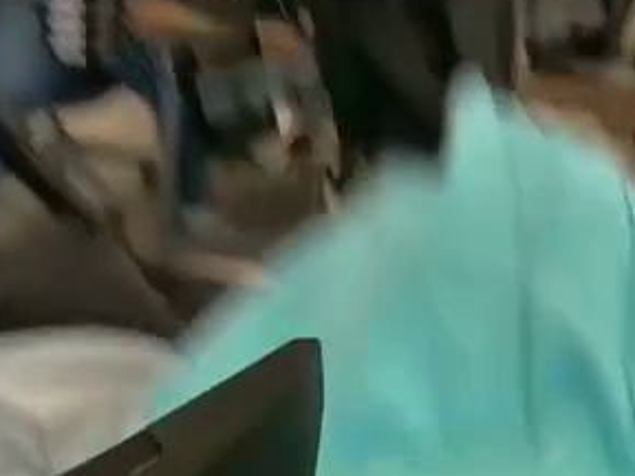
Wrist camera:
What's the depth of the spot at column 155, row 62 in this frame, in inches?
approx. 81.7 in
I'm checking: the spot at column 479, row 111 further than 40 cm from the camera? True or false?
false
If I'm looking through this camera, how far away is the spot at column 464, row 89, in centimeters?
approx. 23.6 cm
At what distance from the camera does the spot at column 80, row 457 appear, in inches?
approx. 16.8 in
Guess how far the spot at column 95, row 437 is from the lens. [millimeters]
approx. 435 mm
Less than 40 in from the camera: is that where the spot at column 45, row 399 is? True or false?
true
